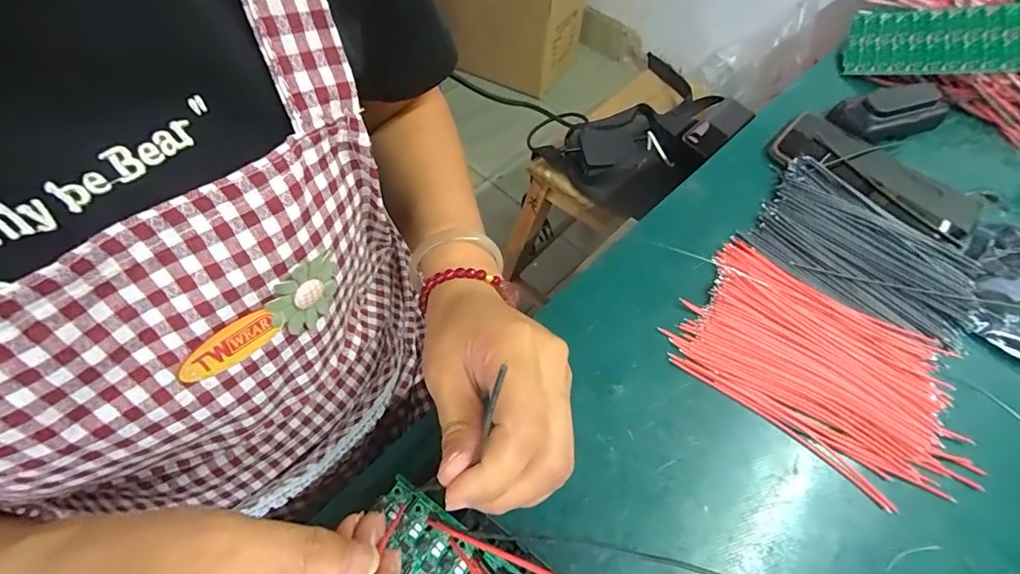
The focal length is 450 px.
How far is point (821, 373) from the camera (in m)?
0.294
